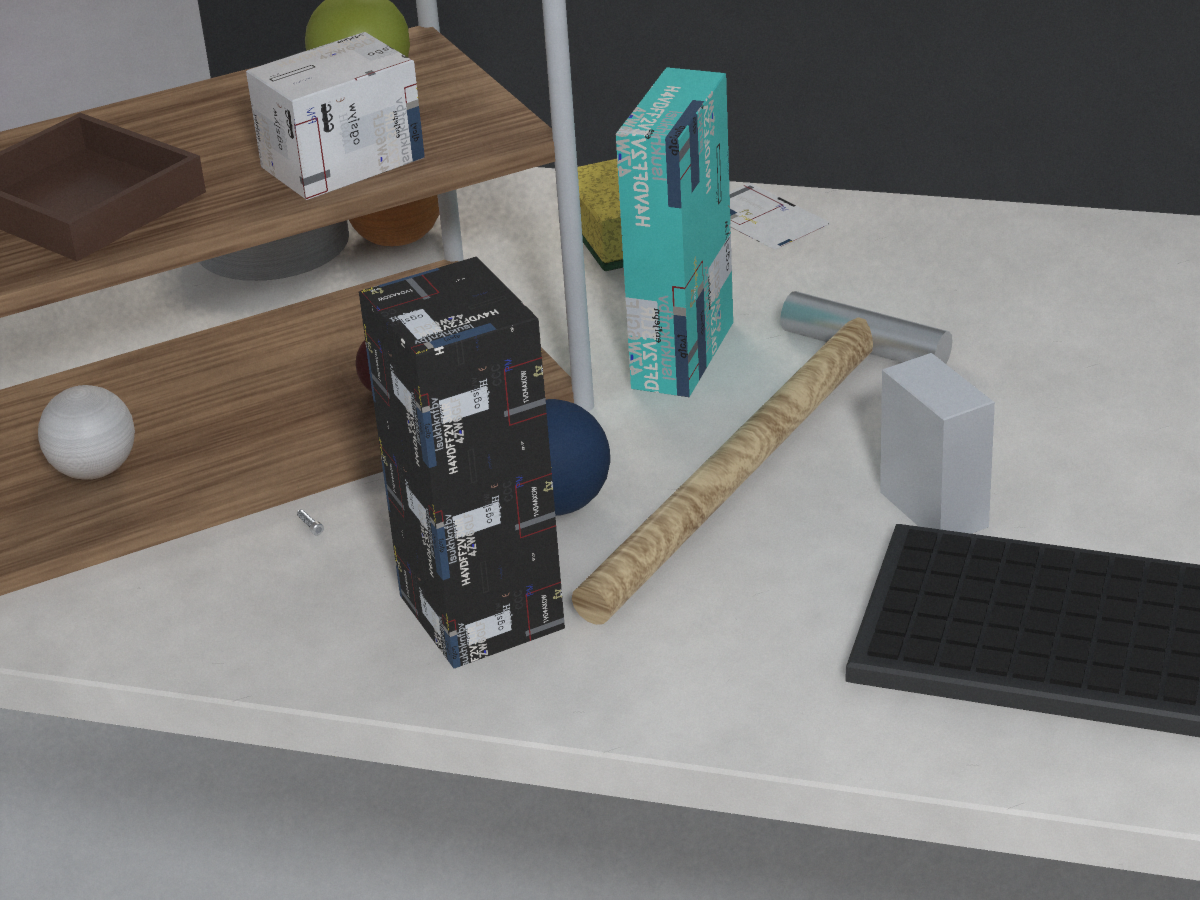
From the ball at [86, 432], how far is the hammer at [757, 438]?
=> 0.4 m.
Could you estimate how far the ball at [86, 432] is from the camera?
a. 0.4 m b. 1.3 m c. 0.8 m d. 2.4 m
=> b.
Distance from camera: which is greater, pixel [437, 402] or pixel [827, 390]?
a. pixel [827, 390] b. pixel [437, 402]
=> a.
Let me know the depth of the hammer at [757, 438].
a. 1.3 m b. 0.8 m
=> a.
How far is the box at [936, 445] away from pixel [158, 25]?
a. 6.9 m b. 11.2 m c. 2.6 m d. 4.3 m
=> c.
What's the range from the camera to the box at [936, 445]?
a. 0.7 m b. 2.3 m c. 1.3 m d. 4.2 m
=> c.
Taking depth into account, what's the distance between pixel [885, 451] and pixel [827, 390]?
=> 0.1 m.
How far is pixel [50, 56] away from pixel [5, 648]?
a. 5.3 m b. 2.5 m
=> b.
